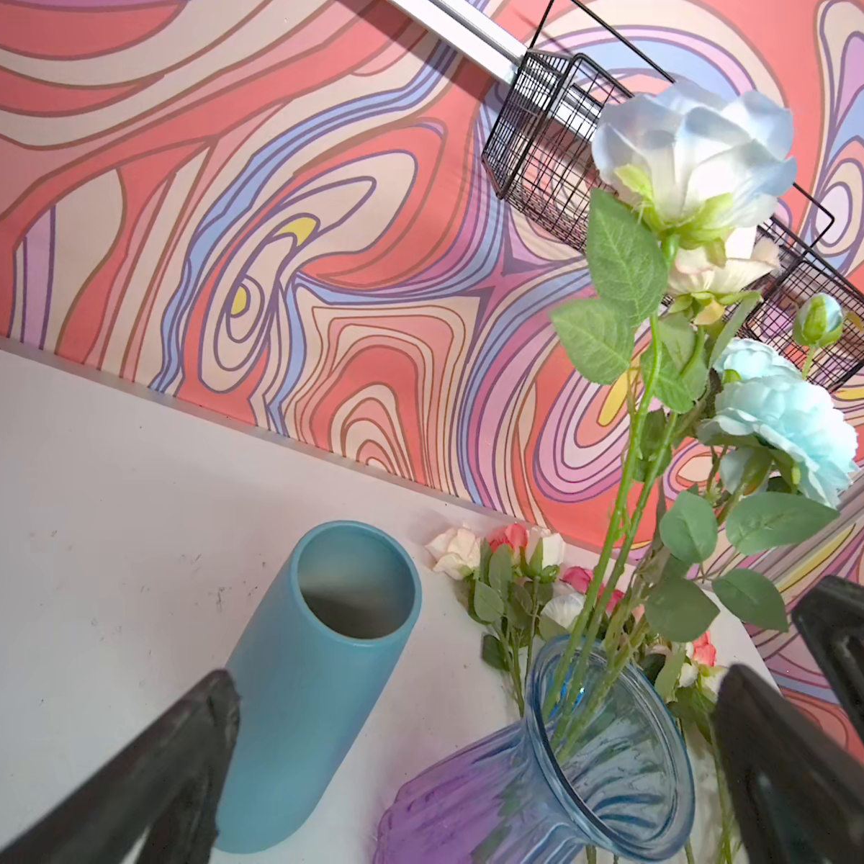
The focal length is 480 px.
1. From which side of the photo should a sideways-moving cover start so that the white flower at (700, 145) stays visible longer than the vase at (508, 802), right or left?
left
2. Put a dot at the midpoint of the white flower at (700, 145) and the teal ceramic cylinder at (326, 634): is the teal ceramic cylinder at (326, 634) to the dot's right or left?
left
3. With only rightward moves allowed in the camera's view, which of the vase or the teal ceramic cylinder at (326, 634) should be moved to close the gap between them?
the teal ceramic cylinder
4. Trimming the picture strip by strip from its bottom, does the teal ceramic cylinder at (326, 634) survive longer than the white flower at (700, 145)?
no
